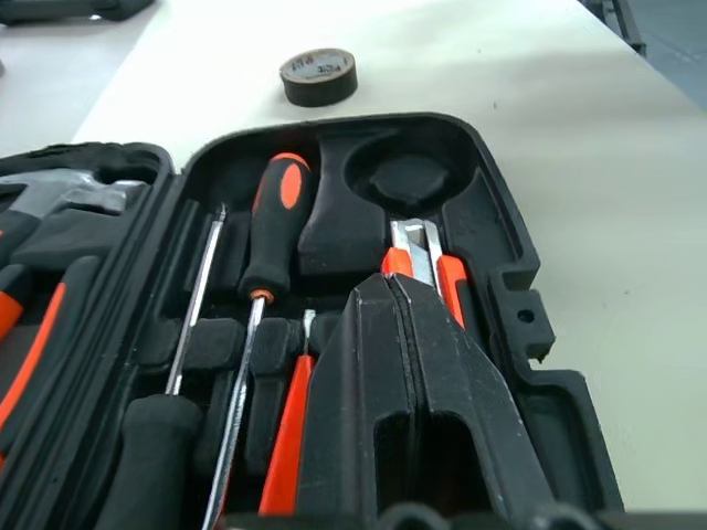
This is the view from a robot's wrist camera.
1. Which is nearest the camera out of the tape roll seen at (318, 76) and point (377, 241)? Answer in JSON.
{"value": "point (377, 241)"}
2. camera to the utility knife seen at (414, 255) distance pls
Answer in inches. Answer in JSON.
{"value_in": 6.2}
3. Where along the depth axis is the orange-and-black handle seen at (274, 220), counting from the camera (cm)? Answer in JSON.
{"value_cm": 17.9}
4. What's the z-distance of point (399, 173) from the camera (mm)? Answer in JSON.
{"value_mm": 200}
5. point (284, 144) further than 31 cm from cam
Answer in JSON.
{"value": false}
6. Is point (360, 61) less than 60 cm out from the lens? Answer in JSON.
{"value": true}
